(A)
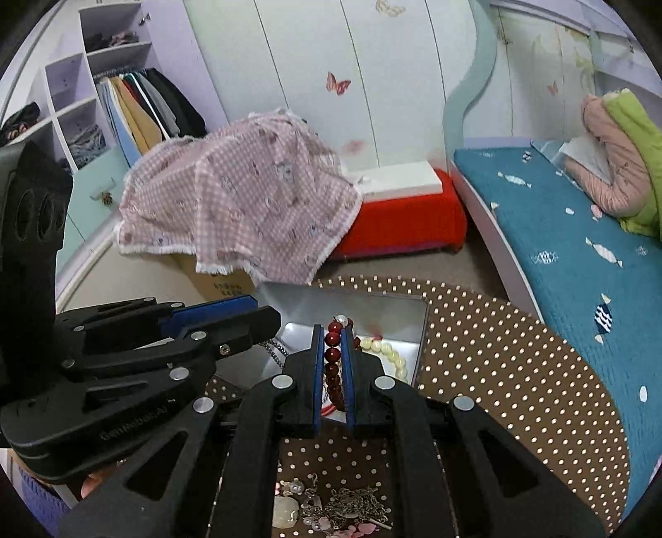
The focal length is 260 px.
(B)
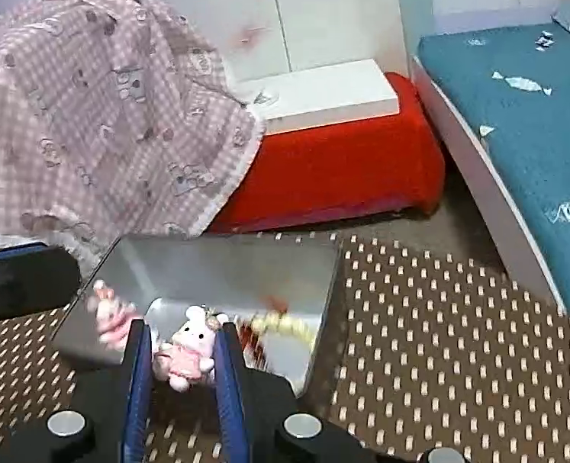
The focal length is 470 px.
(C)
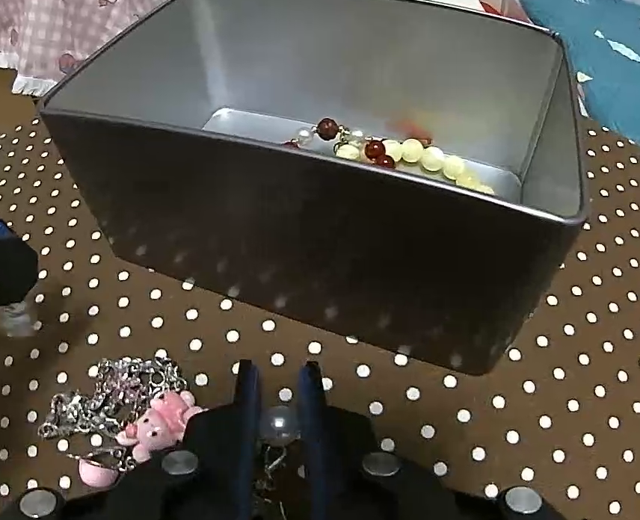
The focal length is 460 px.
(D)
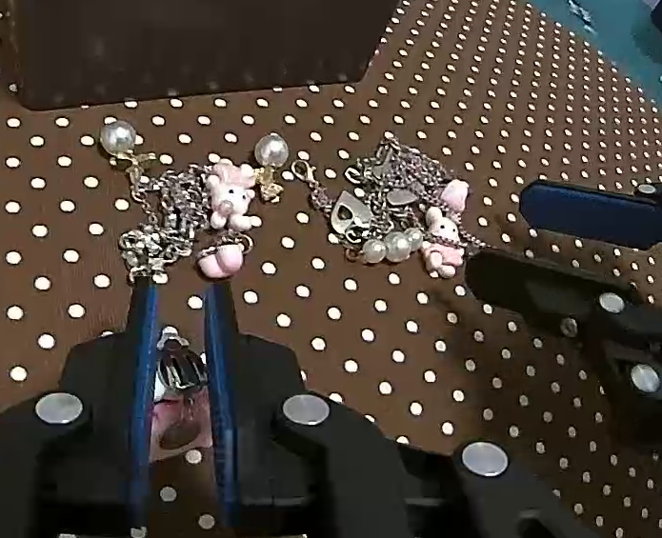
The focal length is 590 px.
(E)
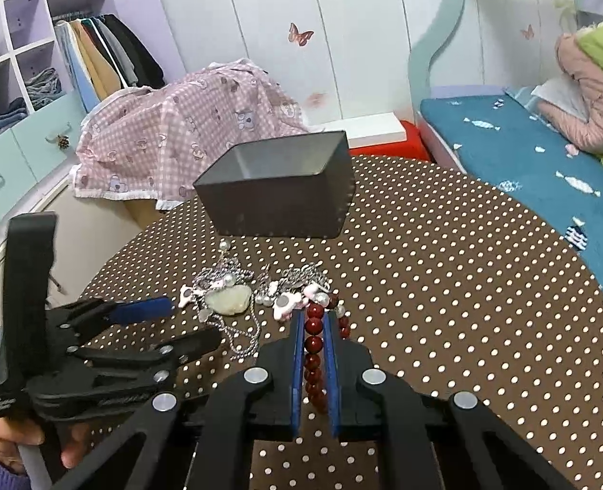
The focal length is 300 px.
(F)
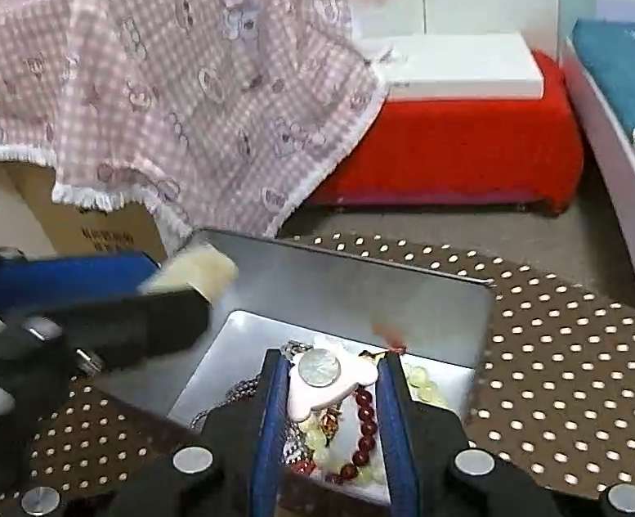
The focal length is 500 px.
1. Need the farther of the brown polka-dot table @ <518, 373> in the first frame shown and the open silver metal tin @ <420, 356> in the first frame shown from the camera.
The brown polka-dot table.
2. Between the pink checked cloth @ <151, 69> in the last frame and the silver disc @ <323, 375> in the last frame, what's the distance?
71.9 centimetres.
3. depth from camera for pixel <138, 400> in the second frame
8.5 centimetres.
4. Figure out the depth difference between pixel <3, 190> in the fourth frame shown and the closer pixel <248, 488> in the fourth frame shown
7.8 centimetres.
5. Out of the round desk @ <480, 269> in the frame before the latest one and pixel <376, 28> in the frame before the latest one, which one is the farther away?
Pixel <376, 28> in the frame before the latest one.
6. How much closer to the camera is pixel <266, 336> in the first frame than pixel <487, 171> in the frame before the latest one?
61.8 centimetres.
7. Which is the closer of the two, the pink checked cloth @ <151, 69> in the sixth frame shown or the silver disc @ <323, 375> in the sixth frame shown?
The silver disc.
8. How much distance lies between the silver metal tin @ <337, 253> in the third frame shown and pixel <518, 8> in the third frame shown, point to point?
129.0 centimetres.
